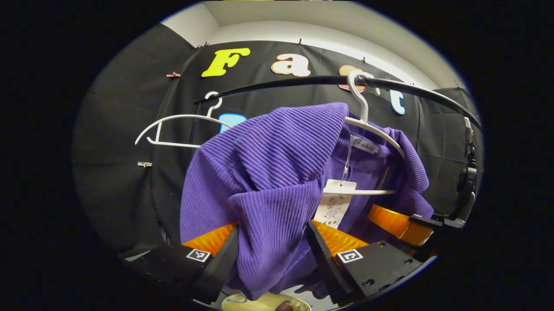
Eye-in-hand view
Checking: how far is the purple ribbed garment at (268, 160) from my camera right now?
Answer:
From the lens, the purple ribbed garment at (268, 160) is about 104 mm away.
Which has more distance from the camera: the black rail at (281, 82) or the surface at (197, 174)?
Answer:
Between the surface at (197, 174) and the black rail at (281, 82), the one lying at greater depth is the black rail at (281, 82).
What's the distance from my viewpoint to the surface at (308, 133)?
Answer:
The surface at (308, 133) appears at a camera distance of 107 mm.
